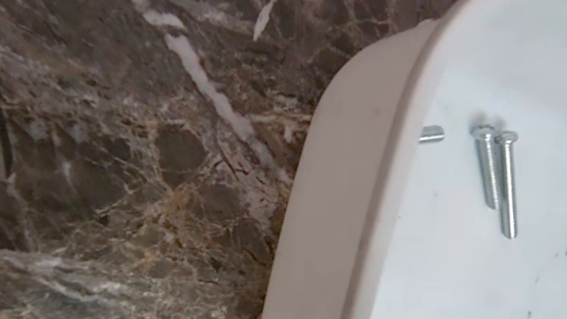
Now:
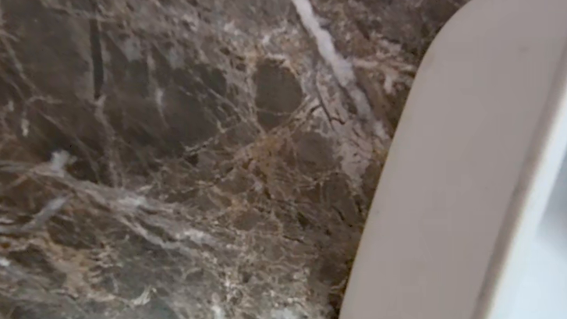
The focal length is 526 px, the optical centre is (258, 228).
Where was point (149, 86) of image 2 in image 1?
[56, 161]
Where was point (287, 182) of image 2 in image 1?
[197, 231]
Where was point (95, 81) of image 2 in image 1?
[5, 161]
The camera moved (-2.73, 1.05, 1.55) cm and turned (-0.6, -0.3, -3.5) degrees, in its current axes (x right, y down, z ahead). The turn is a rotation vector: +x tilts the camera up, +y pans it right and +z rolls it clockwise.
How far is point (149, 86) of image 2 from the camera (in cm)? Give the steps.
Match in image 1: (56, 161)
Lens distortion: small, but non-square pixels can throw off triangulation
Depth: about 13.2 cm
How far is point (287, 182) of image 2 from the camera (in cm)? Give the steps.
Match in image 1: (197, 231)
Lens distortion: small
Corrected for the turn = (197, 231) rotated by (0.6, 0.3, 3.5) degrees = (200, 222)
Shift in x = 200 - 287 = -87 px
Pixels from centre = 200 - 258 = -58 px
Depth = (focal length * move right - pixels from centre * move ahead) / shift = (526 * (-2.73) - (-58) * 1.55) / (-87) = (-1435.98 - (-89.9)) / (-87) = -1346.08 / (-87) = 15.5 cm
